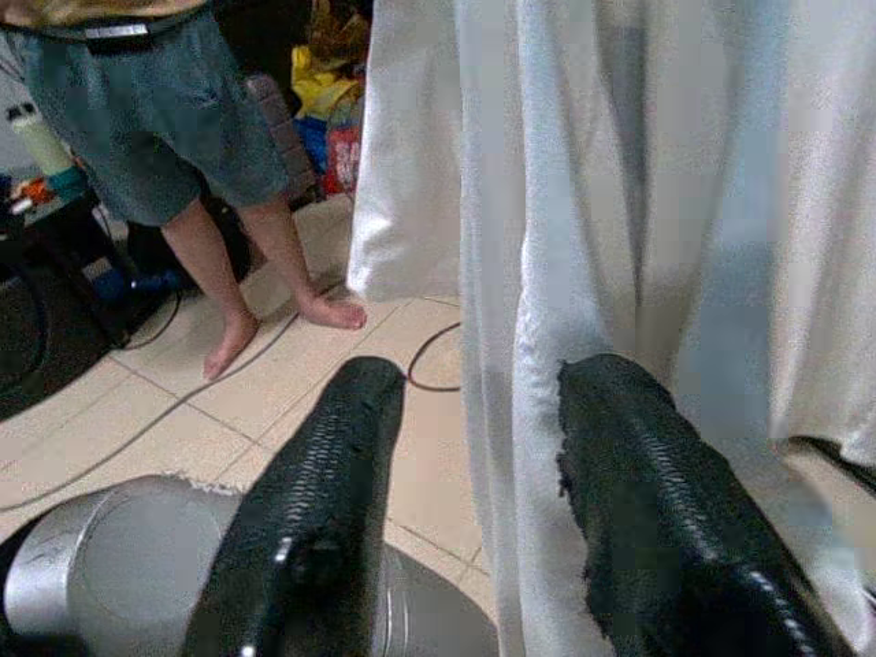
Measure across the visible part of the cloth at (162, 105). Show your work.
Real size ≈ 32.5 cm
Endpoints: (74, 150), (237, 68)
Size in pixels = sqrt((237 - 74)^2 + (150 - 68)^2) = 182 px
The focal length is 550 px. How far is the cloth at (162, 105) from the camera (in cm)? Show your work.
Distance from the camera = focal length * real size / size in pixels = 550 * 32.5 / 182 = 98.2 cm
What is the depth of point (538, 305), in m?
0.100
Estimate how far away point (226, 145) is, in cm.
105.0
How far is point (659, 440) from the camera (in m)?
0.069
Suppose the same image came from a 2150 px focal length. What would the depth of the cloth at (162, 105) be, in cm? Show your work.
Distance from the camera = focal length * real size / size in pixels = 2150 * 32.5 / 182 = 383.9 cm
